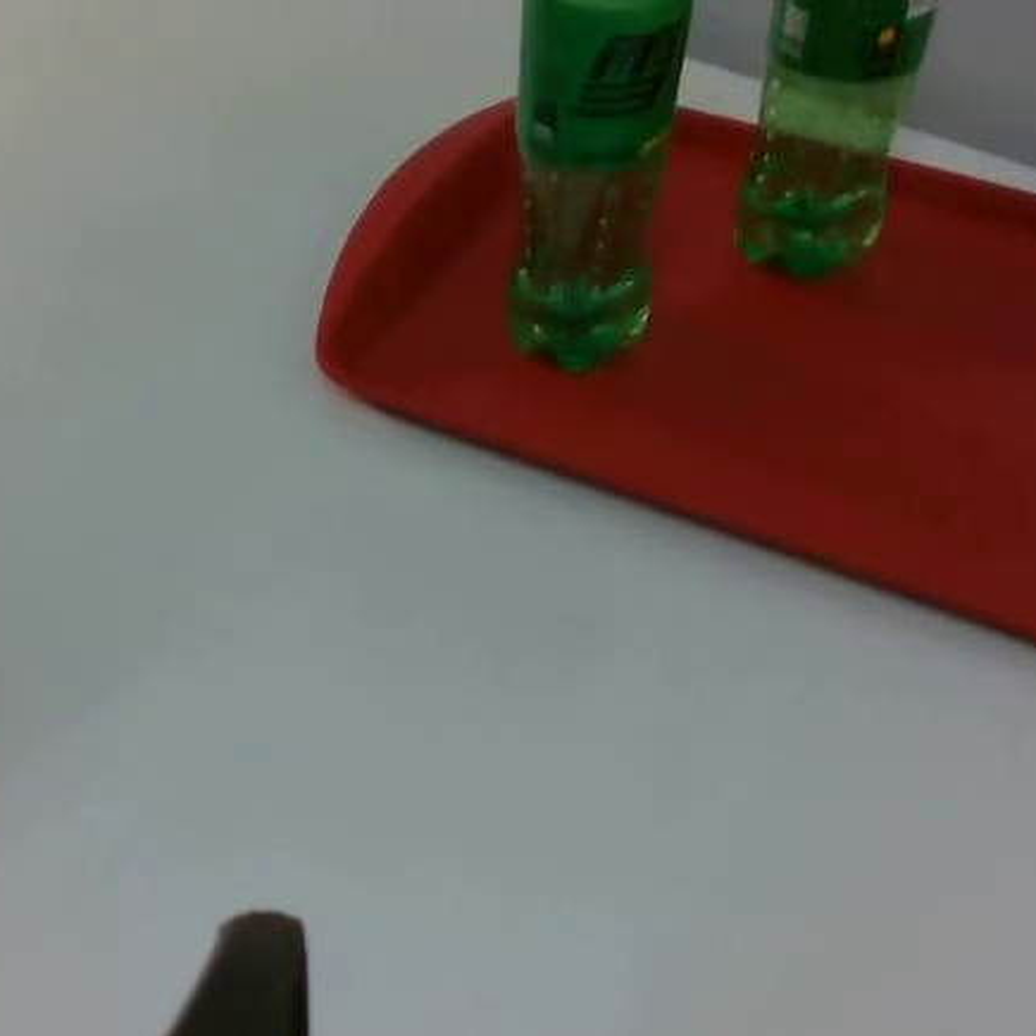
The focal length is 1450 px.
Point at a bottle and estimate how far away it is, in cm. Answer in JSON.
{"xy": [846, 58], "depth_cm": 55.9}
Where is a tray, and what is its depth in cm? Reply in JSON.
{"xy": [868, 422], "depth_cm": 57.4}
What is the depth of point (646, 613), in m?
0.52
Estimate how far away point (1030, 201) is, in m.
0.65
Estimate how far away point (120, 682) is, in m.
0.51
